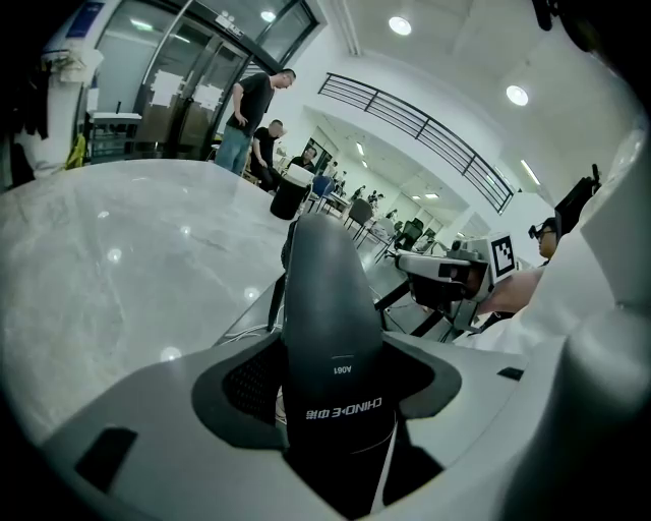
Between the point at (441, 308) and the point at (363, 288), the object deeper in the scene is the point at (441, 308).
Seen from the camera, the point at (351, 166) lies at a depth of 4.5 metres.
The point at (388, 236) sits 2.5 metres from the camera.
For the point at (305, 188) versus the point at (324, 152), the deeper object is the point at (324, 152).
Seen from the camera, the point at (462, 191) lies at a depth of 2.8 metres.
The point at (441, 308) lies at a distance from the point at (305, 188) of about 0.4 metres.
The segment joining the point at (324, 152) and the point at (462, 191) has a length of 4.0 metres.
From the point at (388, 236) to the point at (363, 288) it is 2.6 metres.
